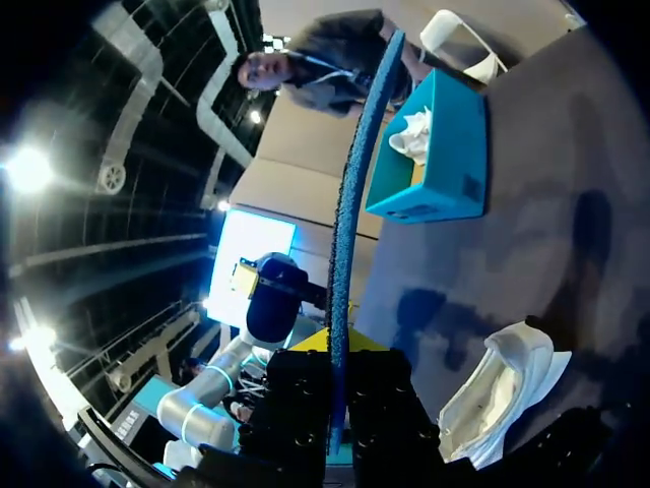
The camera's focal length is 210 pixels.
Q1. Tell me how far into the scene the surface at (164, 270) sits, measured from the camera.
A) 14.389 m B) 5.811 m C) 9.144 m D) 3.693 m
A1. D) 3.693 m

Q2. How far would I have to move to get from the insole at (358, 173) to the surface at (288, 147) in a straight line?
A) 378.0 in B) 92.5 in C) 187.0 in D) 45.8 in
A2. B) 92.5 in

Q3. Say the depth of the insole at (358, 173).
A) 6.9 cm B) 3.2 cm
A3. A) 6.9 cm

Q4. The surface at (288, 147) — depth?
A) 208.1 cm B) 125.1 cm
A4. A) 208.1 cm

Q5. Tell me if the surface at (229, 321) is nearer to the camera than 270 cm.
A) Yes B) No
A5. A) Yes

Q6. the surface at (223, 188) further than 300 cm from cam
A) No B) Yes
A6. B) Yes

